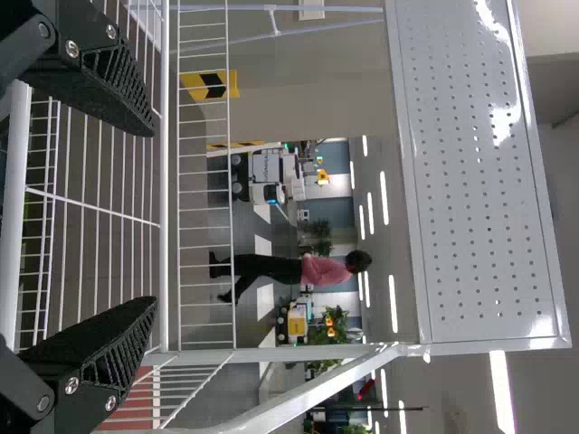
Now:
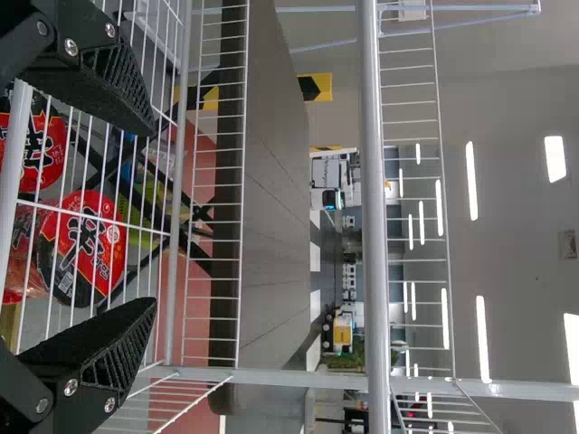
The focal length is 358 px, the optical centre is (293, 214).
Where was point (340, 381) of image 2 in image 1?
[300, 353]
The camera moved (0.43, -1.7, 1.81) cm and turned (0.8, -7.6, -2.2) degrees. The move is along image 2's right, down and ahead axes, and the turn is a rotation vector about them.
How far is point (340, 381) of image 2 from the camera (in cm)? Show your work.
Same point in image 1: (300, 353)
Lens distortion: small
Corrected for the turn = (300, 353) rotated by (-0.8, 7.6, 2.2) degrees = (343, 361)
Parallax in y = 361 - 381 = -20 px
Pixels from centre = 361 - 214 = 147 px
Depth = (focal length * move down - pixels from centre * move ahead) / parallax = (358 * (-1.7) - 147 * 1.81) / (-20) = (-608.6 - 266.07) / (-20) = -874.67 / (-20) = 43.7 cm
